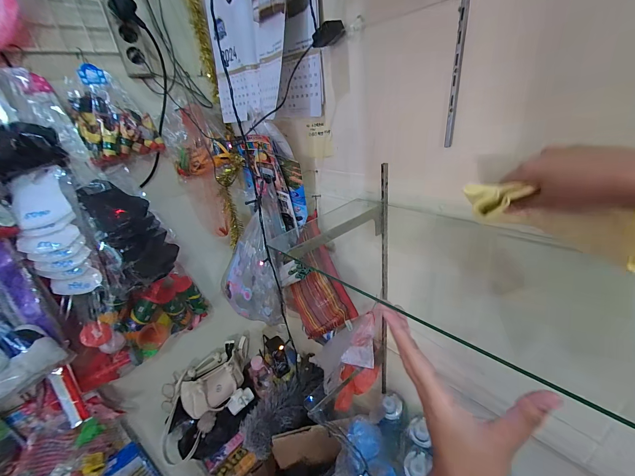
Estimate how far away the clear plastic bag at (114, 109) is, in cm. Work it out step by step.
Opposite edges: (83, 63), (134, 155)
Physical size: about 26.3 cm
Size in pixels = sqrt((134 - 83)^2 + (155 - 63)^2) = 105 px
Focal length: about 270 px
Distance from the camera = focal length * physical size / size in pixels = 270 * 26.3 / 105 = 67.6 cm
